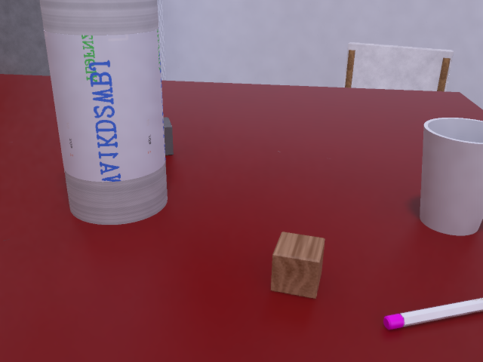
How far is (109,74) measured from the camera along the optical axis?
1.168 feet

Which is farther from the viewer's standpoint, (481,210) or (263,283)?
(481,210)

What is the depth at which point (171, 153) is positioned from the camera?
0.555 m

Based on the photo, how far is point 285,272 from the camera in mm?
317

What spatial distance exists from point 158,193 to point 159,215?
19 millimetres

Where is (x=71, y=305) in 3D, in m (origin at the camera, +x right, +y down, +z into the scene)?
(-0.110, 0.081, 0.310)

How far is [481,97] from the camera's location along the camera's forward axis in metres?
2.847

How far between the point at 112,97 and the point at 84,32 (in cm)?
5.0

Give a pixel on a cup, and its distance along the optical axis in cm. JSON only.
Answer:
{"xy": [452, 176], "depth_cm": 37.6}

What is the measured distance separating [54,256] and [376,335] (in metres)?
0.237

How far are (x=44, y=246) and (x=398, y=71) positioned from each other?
6.216ft

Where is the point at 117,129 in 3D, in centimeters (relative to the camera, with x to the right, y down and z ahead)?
(-9.7, -4.0, 37.4)

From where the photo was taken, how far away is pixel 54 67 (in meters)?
0.365

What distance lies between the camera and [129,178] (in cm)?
39.4

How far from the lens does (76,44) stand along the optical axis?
0.346 meters

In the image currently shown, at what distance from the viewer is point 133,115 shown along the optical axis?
1.235 feet

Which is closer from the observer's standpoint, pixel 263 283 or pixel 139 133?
pixel 263 283

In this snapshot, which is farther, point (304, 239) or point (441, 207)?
point (441, 207)
